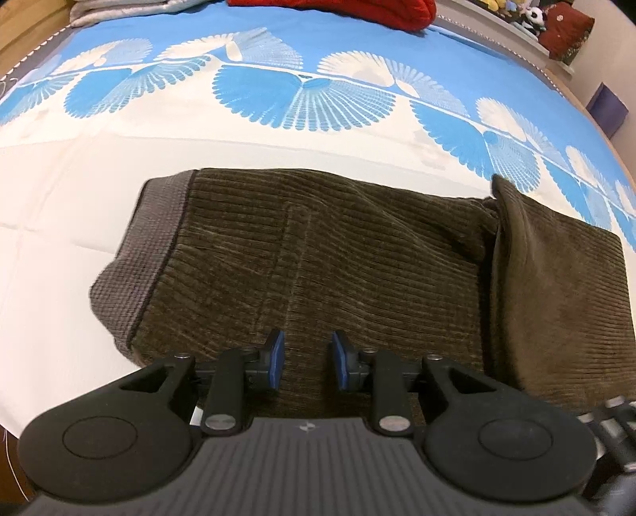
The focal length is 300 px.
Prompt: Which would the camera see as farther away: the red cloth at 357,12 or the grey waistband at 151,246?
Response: My answer is the red cloth.

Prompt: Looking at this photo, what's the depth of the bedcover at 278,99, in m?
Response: Looks like 0.326 m.

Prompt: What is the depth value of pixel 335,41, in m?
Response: Its depth is about 0.448 m.

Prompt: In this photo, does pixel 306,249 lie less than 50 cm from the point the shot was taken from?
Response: Yes.

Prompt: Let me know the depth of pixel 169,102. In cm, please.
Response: Estimated at 30.0 cm.

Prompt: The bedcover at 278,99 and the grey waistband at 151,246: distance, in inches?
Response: About 10.0 in, straight-line.

